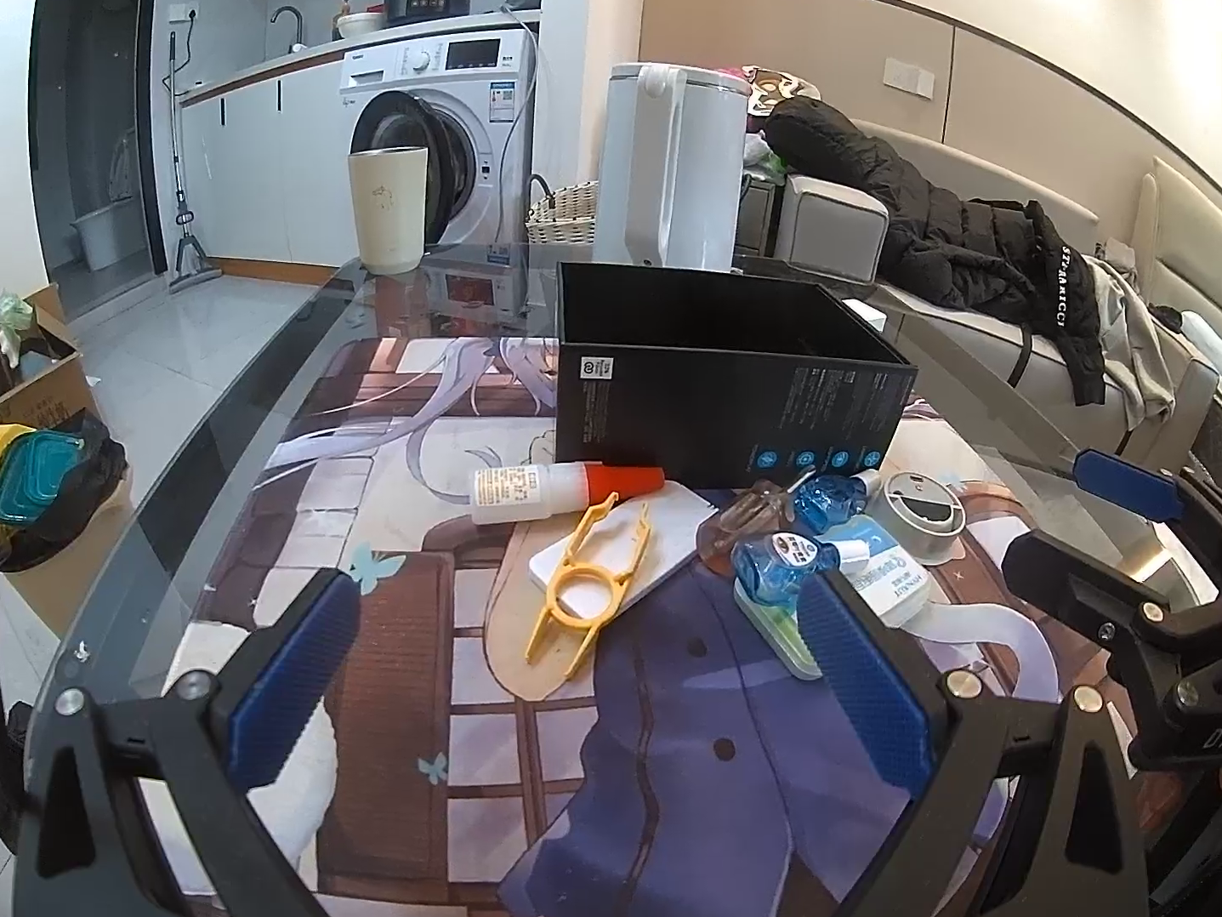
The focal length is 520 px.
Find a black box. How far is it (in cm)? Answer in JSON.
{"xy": [718, 378], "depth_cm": 21.4}
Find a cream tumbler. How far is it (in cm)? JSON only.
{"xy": [387, 179], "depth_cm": 44.2}
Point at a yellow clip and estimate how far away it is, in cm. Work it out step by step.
Pixel: (566, 570)
Edge pixels: (556, 567), (624, 599)
Size in pixels = sqrt((624 - 556)^2 + (599 - 567)^2) = 75 px
True size: about 2.7 cm
Distance = focal length * true size / size in pixels = 520 * 2.7 / 75 = 18.7 cm
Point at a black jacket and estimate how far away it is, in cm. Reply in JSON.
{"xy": [997, 259], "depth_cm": 84.6}
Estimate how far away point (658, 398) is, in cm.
21.7
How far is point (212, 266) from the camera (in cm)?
185.0
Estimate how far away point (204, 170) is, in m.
1.62
